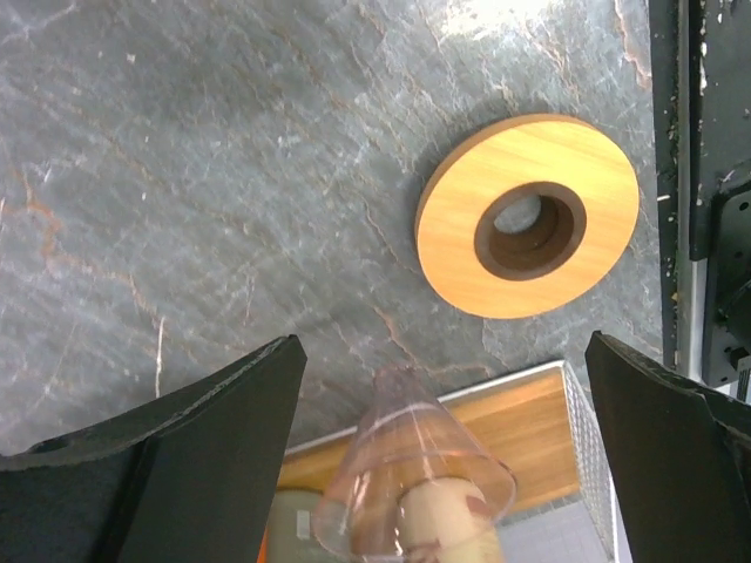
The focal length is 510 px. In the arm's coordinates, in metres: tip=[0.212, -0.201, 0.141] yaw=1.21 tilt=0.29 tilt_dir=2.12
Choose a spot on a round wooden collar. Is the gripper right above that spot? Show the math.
Round wooden collar: pixel (502, 275)
Spot straight below the gripper: (397, 160)
Offset right in the image: about 0.053 m
Offset up in the image: about -0.060 m
Image right, in the arm's axes = (cos(yaw), sin(yaw)) = (cos(1.21), sin(1.21)) = (0.353, 0.936)
Image up, in the arm's axes = (-sin(yaw), cos(yaw)) = (-0.936, 0.353)
Move = offset right * image right + offset up * image up = 0.053 * (0.353, 0.936) + (-0.060) * (-0.936, 0.353) = (0.075, 0.028) m
Goal = tip + move = (0.212, -0.201) + (0.075, 0.028) = (0.287, -0.173) m
Length of the move = sqrt(0.075^2 + 0.028^2) = 0.080 m
Lined up (within 0.02 m)? 0.080 >= 0.02, so no
